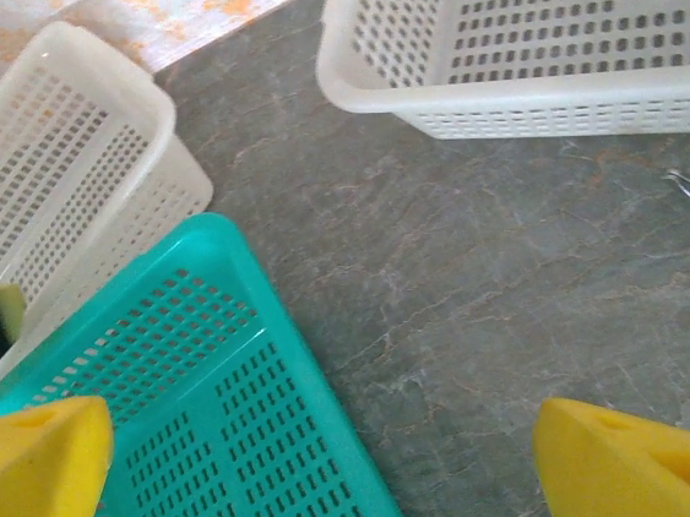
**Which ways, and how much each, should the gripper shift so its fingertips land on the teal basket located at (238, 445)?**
0.059 m left, 0.204 m down and 0.170 m forward to get there.

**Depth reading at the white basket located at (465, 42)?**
Around 0.352 m.

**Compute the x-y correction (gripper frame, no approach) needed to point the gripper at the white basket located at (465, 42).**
To line the gripper up with the white basket located at (465, 42) in its own frame, it should move 0.106 m right and 0.050 m up.

